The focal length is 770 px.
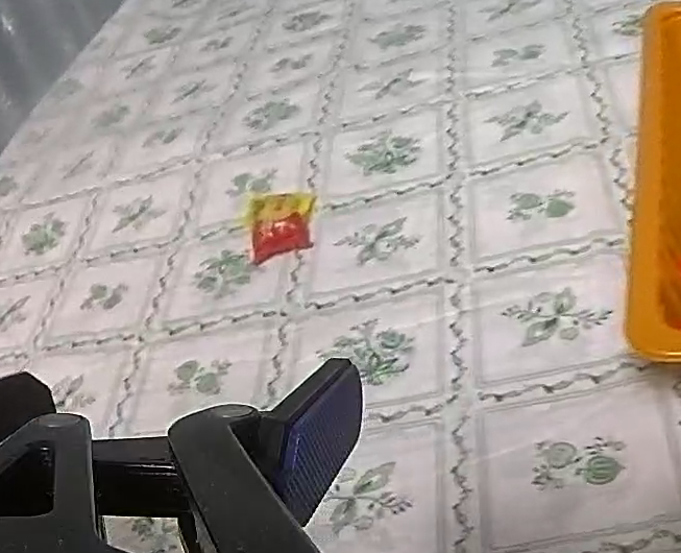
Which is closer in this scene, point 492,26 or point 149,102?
point 492,26

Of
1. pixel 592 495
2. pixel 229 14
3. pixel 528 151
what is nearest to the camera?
pixel 592 495

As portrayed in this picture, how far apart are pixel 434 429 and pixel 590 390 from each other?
0.074 metres

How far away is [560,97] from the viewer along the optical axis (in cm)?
50.2

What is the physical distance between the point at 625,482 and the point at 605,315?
96 mm

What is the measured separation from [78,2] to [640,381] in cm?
95.1

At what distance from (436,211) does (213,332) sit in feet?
0.505

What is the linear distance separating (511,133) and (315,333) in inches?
7.39

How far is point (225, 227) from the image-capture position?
21.23 inches

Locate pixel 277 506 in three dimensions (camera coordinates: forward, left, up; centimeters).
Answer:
(7.9, 0.7, -2.4)

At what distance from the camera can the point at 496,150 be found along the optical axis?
1.604 ft

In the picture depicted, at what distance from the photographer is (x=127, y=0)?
0.932 metres

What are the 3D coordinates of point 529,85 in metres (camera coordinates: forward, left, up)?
(0.527, -0.131, 0.135)

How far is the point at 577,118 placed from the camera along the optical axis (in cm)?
48.1

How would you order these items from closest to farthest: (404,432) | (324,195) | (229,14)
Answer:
(404,432) → (324,195) → (229,14)

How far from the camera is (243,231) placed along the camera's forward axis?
1.737ft

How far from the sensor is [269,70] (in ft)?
2.281

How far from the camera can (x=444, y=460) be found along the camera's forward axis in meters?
0.342

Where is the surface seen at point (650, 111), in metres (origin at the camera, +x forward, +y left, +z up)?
(0.361, -0.153, 0.082)

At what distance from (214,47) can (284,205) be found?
33.4 centimetres

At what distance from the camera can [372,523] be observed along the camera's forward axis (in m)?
0.333

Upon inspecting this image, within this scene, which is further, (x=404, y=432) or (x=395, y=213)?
(x=395, y=213)

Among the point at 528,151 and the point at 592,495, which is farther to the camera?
the point at 528,151
